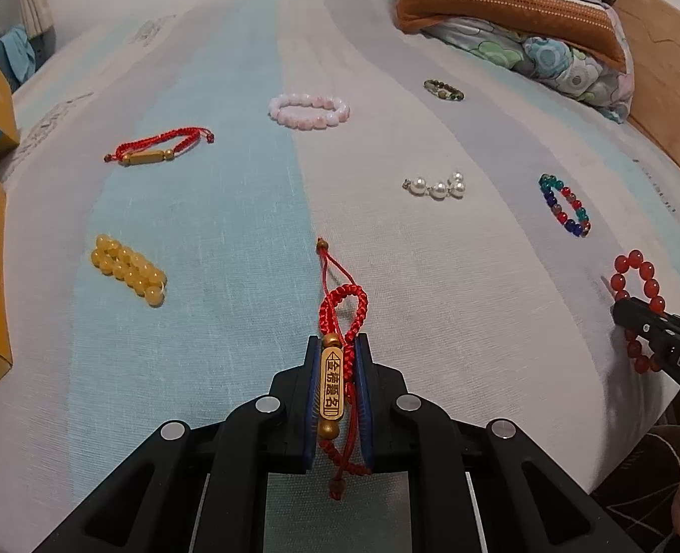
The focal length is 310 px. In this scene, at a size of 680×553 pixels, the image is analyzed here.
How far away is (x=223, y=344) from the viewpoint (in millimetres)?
131

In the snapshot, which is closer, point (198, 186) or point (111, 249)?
point (111, 249)

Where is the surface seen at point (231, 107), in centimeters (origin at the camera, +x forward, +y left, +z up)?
(25.3, 10.5, 16.4)

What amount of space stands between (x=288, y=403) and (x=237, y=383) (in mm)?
52

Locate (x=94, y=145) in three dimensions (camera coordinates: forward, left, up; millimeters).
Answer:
(211, 241, 129)

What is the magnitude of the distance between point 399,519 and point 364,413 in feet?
0.219

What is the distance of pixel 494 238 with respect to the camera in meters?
0.186

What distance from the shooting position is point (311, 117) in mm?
229

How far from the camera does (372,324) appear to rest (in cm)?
14.3

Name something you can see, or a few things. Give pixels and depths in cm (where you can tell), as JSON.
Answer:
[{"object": "bedsheet", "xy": [219, 225], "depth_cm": 16.5}, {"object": "red cord bracelet", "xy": [341, 318]}]

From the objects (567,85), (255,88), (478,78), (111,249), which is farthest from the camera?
(567,85)

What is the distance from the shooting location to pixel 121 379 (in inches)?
4.43

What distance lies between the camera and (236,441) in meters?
0.062

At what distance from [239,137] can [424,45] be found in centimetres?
61.3

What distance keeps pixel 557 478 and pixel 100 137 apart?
1.265 ft

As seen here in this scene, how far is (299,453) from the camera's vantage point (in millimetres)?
64

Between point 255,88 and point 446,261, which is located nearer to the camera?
point 446,261

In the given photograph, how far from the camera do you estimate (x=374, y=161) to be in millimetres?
212
